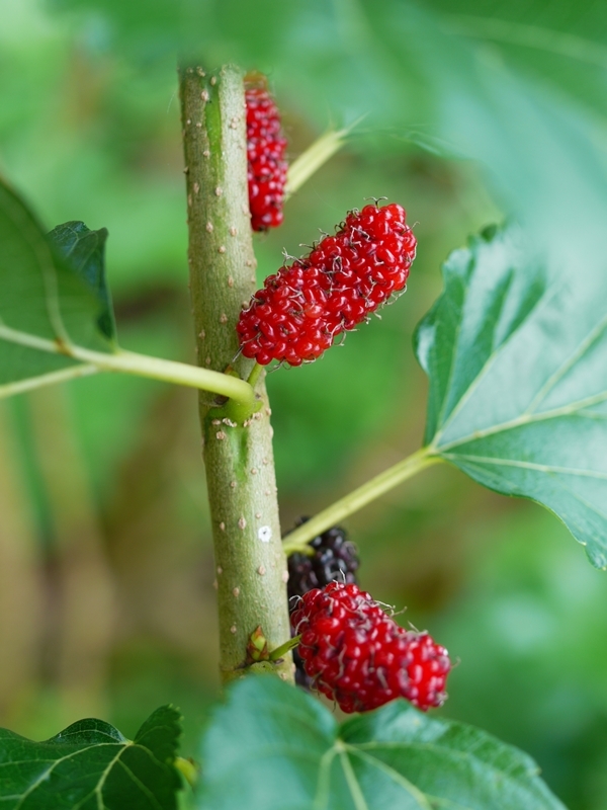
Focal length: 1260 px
Q: closer to camera: the spot at pixel (x=376, y=287) or the spot at pixel (x=509, y=95)? Format: JSON
A: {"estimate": "spot at pixel (x=509, y=95)"}
Q: Let me know the depth of the green stem at pixel (x=215, y=349). (Unit: mm) Format: JSON
A: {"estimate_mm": 159}
Q: Estimate how far from the lens the spot at pixel (x=50, y=330) is. (Unit: mm) Format: JSON
A: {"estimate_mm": 139}
Q: Say the depth of the spot at pixel (x=465, y=389). (Unit: mm) Format: JSON
A: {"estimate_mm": 195}
Q: dist the spot at pixel (x=465, y=389) to the green stem at pixel (x=215, y=349)? (Unit: mm) Format: JSON
A: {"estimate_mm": 51}
Q: Find the real distance, not the image one, between the spot at pixel (x=509, y=95) and the spot at pixel (x=376, y=287). (Unit: mm) Format: JSON
A: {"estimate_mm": 42}
